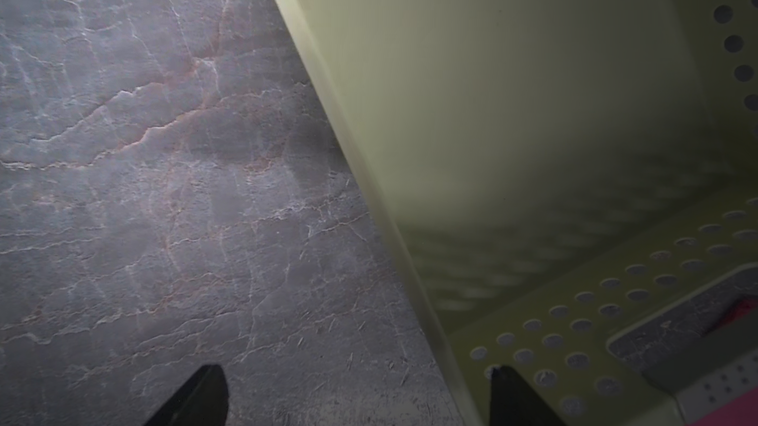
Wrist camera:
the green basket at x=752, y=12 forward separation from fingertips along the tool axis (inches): 4.6
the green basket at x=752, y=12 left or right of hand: right
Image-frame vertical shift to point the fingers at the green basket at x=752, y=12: up
